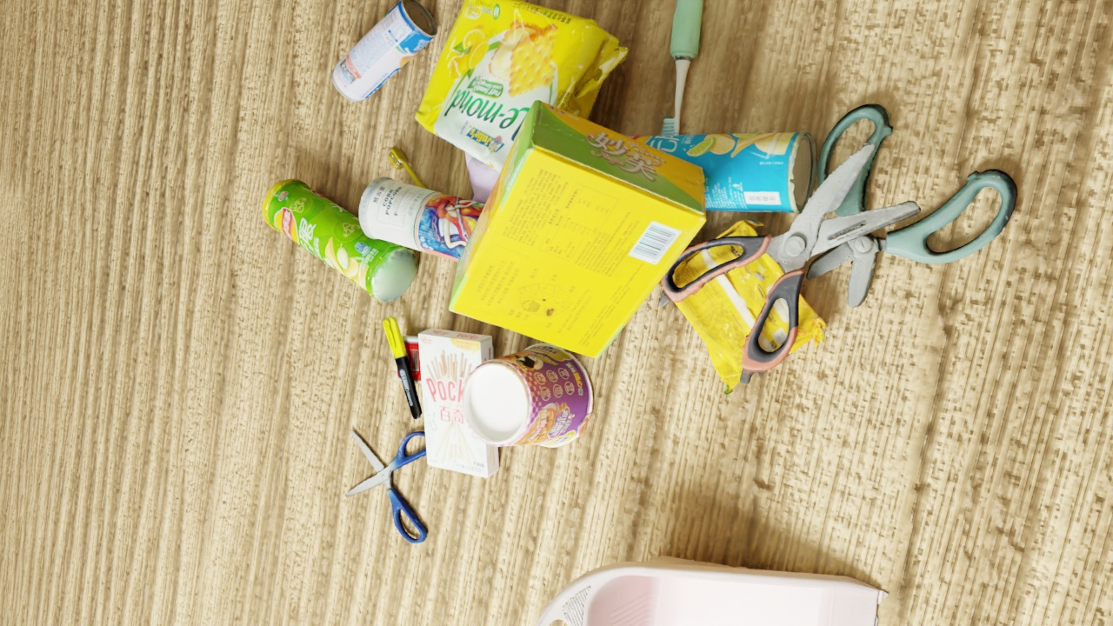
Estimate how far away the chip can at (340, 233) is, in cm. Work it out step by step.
Edge pixels: (266, 193), (411, 284)
Actual size across the view ≈ 20.6 cm
Apparent size = sqrt((411 - 266)^2 + (284 - 193)^2) = 171 px
Focal length ≈ 800 px
Depth = focal length * actual size / apparent size = 800 * 20.6 / 171 = 96.4 cm
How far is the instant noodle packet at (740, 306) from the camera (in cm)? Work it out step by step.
Edge pixels: (727, 228), (797, 351)
Actual size across the view ≈ 12.6 cm
Apparent size = sqrt((797 - 727)^2 + (351 - 228)^2) = 142 px
Depth = focal length * actual size / apparent size = 800 * 12.6 / 142 = 71.0 cm
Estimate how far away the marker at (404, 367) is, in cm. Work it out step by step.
Edge pixels: (387, 317), (420, 416)
Actual size across the view ≈ 12.1 cm
Apparent size = sqrt((420 - 387)^2 + (416 - 317)^2) = 104 px
Depth = focal length * actual size / apparent size = 800 * 12.1 / 104 = 93.1 cm
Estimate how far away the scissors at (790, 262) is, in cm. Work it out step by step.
Edge pixels: (705, 344), (917, 204)
Actual size across the view ≈ 20.8 cm
Apparent size = sqrt((917 - 705)^2 + (344 - 204)^2) = 254 px
Depth = focal length * actual size / apparent size = 800 * 20.8 / 254 = 65.5 cm
